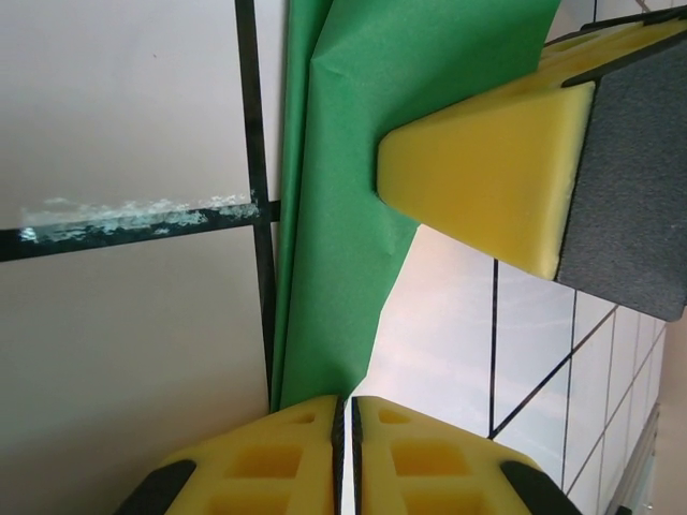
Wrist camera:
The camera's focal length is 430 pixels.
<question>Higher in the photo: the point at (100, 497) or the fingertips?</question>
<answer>The fingertips</answer>
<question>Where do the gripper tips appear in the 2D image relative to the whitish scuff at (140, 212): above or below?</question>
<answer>Below</answer>
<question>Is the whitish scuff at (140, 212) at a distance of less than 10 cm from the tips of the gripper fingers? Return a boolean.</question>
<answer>True</answer>
